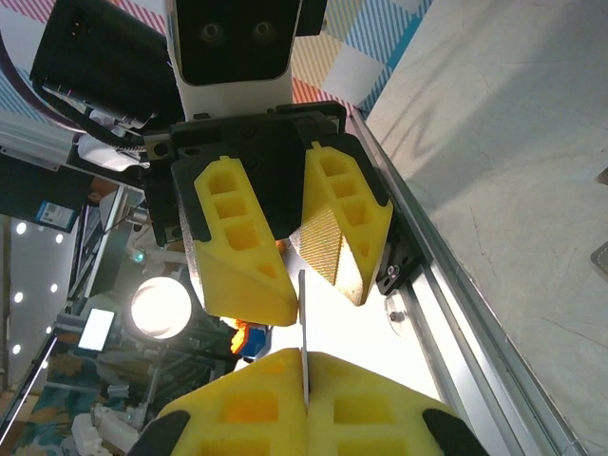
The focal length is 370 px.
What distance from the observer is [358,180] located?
14.8 centimetres

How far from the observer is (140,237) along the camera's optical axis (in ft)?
3.352

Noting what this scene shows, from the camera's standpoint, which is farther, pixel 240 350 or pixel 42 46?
pixel 240 350

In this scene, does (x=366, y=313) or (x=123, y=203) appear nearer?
(x=366, y=313)

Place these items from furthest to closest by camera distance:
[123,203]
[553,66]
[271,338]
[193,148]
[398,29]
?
[123,203] > [271,338] > [398,29] > [553,66] > [193,148]

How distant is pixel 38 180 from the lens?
2.669 ft

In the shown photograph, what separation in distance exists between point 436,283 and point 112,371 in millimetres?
3608

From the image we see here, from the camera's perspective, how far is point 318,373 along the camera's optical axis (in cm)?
7.7

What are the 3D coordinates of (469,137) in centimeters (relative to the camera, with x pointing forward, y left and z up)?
(37.7, -17.3, 9.4)

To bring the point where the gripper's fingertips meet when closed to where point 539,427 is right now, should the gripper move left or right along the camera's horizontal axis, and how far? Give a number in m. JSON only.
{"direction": "right", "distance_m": 0.150}

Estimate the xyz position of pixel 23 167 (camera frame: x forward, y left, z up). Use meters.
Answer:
(0.801, 0.599, 0.134)

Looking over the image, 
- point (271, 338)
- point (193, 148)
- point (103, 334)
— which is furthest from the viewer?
point (103, 334)

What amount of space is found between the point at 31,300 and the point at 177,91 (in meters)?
4.773

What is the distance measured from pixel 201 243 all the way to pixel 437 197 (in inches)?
13.11

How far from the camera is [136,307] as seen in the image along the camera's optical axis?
778 millimetres

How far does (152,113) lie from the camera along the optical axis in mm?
210

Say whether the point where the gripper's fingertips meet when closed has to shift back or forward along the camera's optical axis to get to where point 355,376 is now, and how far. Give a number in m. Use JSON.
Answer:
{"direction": "back", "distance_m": 0.018}

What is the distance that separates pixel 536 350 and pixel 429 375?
0.105 m

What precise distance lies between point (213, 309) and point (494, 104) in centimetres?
35.0

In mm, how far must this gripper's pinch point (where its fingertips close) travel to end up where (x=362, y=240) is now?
55

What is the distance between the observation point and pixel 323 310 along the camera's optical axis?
57.1 centimetres

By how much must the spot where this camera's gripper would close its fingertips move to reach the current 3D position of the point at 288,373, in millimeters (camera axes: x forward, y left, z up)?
(-16, 4, 5)

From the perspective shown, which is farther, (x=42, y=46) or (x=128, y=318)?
(x=128, y=318)

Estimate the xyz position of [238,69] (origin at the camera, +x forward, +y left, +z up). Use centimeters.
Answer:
(15.5, 2.5, 6.6)

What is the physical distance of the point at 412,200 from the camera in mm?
439

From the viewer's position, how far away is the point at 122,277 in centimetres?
101.4
